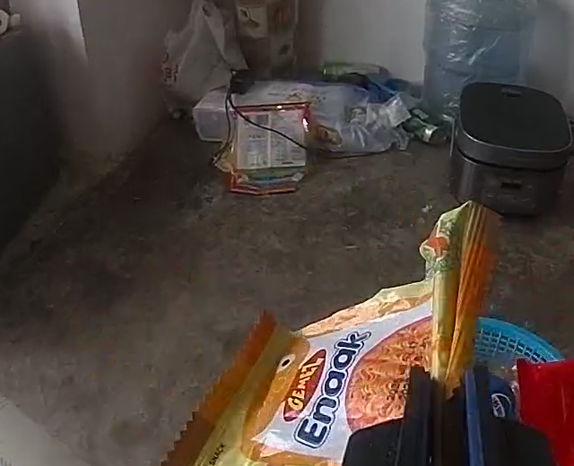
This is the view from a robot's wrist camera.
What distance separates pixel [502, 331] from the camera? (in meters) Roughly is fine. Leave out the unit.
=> 0.64
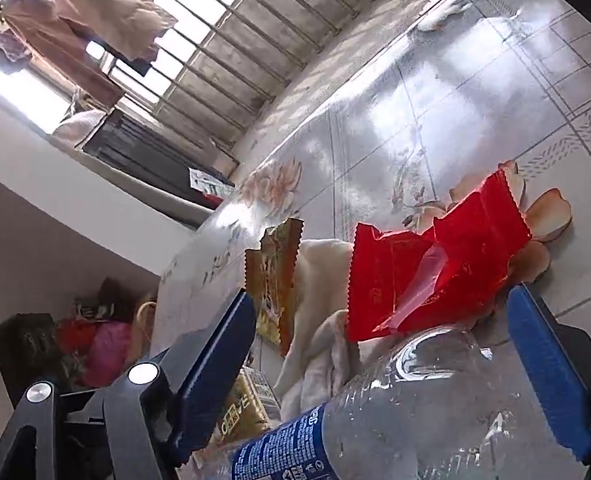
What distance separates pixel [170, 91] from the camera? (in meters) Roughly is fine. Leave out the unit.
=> 2.46
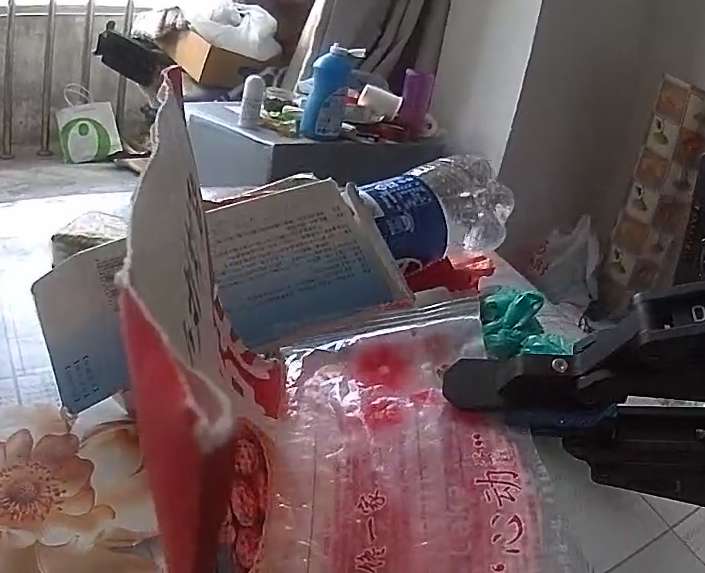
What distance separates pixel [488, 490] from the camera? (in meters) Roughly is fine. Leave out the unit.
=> 0.17
